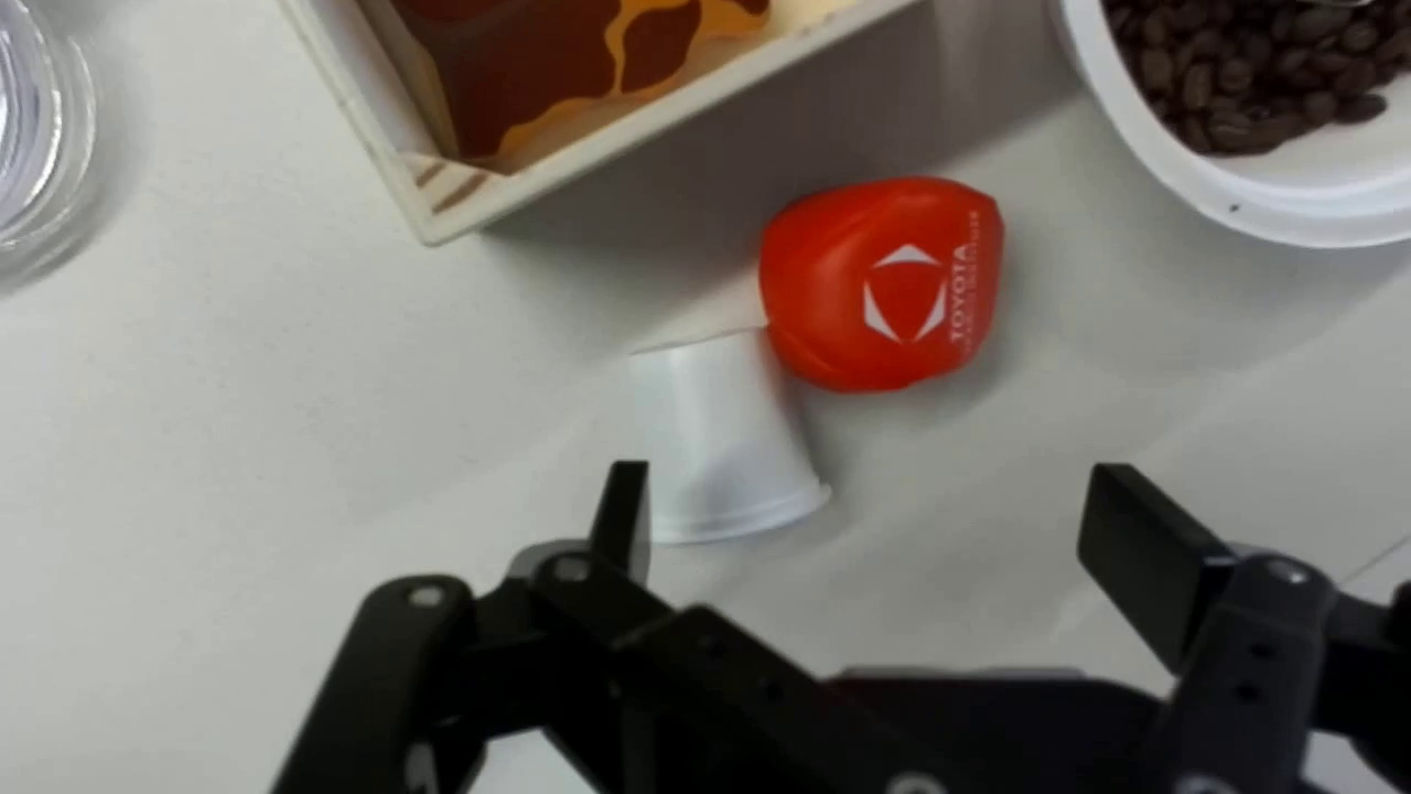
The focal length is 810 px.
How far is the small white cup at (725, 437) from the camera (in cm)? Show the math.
Real size ≈ 5.3 cm
Endpoints: (704, 338), (746, 536)
Apparent size = √((746 - 704)² + (536 - 338)²) = 202 px
Distance = focal length × real size / apparent size = 810 × 5.3 / 202 = 21.3 cm
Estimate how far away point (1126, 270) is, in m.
0.234
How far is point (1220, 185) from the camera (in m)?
0.172
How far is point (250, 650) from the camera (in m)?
0.225
